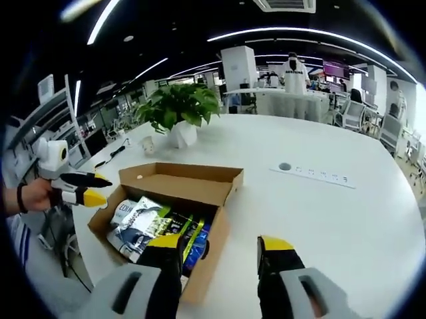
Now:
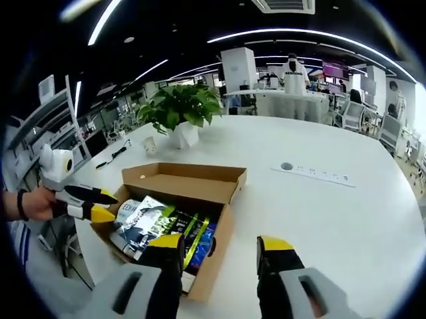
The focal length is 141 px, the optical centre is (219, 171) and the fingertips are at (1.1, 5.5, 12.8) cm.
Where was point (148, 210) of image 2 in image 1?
[143, 211]
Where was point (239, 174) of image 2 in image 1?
[236, 175]
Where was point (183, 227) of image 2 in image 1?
[178, 228]
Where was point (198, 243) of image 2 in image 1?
[192, 245]
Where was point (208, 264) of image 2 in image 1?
[202, 266]
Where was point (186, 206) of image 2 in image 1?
[181, 207]
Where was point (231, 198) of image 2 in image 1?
[225, 200]
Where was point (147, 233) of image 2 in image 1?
[142, 234]
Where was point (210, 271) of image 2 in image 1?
[204, 273]
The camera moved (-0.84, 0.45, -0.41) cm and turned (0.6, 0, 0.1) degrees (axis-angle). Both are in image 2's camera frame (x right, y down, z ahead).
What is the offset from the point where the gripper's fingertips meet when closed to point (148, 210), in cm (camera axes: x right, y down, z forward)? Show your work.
Same point in image 1: (143, 211)
Lens distortion: too large to triangulate
Depth ~ 25.5 cm
Right of the camera ~ -14.7 cm
Down from the camera ~ 8.1 cm
From the fingertips = (right, down, depth) - fingertips = (-14.7, 8.1, 25.5) - (1.1, 5.5, 12.8) = (-15.8, 2.6, 12.7) cm
Between the fingers? no
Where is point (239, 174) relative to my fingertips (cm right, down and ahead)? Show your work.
Same point in image 1: (236, 175)
Lens distortion: small
With the camera's turn undone = (236, 175) rotated by (-0.6, 0, -0.1) degrees = (236, 176)
Shift in x = 236 - 239 = -3 px, too small to triangulate
Depth ~ 35.9 cm
Right of the camera ~ 5.3 cm
Down from the camera ~ 0.9 cm
From the fingertips = (right, down, depth) - fingertips = (5.3, 0.9, 35.9) - (1.1, 5.5, 12.8) = (4.2, -4.6, 23.1) cm
Between the fingers? no
